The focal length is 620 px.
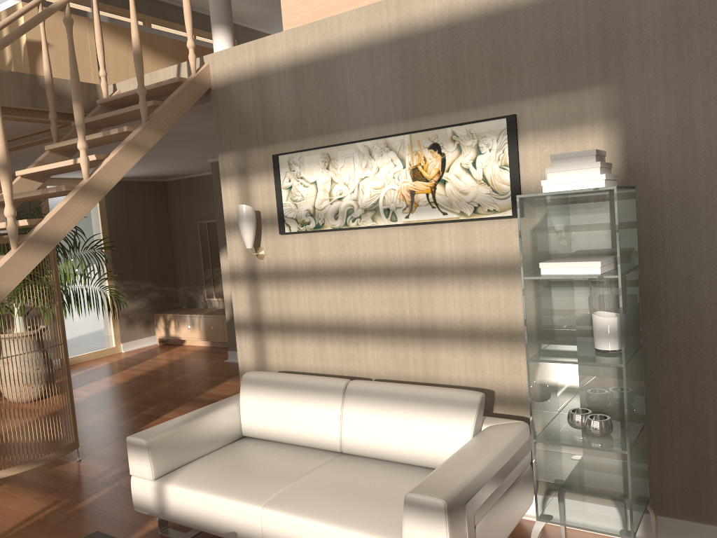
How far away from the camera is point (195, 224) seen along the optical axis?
9.08 meters

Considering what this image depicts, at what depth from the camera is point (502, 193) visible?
119 inches

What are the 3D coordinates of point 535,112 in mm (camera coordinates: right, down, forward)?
(832, -733, 2909)

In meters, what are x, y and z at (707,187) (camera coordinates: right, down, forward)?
(1.44, -0.34, 2.56)

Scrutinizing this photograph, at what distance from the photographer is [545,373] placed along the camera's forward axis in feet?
8.46

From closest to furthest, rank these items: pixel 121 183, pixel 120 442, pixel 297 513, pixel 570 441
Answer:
pixel 570 441 < pixel 297 513 < pixel 120 442 < pixel 121 183

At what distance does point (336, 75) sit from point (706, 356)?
2.33m

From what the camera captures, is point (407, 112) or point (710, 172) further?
point (407, 112)

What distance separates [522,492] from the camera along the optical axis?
275cm

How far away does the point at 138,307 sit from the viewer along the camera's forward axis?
887 centimetres

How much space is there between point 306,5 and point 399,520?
2.97 meters

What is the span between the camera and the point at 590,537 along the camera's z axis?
2.89m

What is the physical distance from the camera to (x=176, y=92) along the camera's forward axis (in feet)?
12.6

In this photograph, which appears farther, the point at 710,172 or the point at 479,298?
the point at 479,298

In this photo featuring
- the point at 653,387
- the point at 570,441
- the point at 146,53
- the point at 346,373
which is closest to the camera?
the point at 570,441

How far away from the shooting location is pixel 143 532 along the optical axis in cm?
330

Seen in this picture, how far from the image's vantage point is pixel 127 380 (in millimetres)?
6868

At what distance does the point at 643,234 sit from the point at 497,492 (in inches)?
50.1

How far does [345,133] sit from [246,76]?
84 cm

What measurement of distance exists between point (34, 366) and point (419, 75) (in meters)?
5.02

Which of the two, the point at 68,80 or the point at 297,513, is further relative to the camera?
the point at 68,80

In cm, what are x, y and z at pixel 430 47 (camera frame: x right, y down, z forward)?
(37, -113, 316)

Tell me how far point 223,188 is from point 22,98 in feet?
4.76
